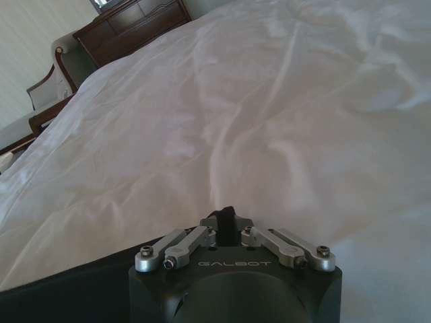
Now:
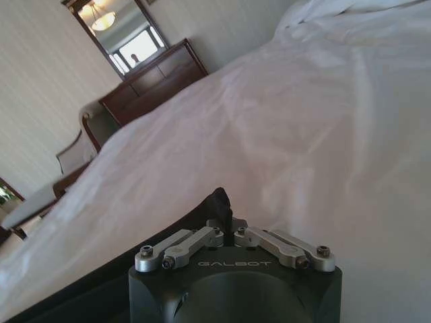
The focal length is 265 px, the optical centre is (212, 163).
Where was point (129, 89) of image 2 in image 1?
[106, 25]
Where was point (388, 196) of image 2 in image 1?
[263, 130]
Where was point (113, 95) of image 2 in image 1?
[89, 30]
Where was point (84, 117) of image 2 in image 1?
[57, 51]
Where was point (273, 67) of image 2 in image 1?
[238, 28]
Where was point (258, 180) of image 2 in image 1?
[203, 120]
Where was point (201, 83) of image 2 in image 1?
[179, 30]
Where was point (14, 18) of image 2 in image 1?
out of view
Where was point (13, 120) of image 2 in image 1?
out of view
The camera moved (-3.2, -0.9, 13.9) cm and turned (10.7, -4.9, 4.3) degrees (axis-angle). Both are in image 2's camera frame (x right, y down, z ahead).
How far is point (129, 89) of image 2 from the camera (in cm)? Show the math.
Same point in image 1: (106, 25)
Lens distortion: small
Without the rotation = (106, 25) rotated by (-10.7, 4.9, -4.3) degrees = (131, 92)
Shift in y = 92 - 89 = 3 px, too small to triangulate
Depth ≈ 275.7 cm
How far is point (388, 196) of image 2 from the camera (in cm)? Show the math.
Same point in image 1: (263, 130)
Lens distortion: small
Without the rotation = (263, 130) rotated by (-10.7, 4.9, -4.3) degrees = (286, 175)
Shift in x = 286 - 388 = -102 px
Pixels from centre = 286 - 212 = 74 px
Depth = (focal length · move right - pixels from centre · move ahead) / shift = (265 · (-3.2) - 74 · 13.9) / (-102) = (-848 - 1028.6) / (-102) = -1876.6 / (-102) = 18.4 cm
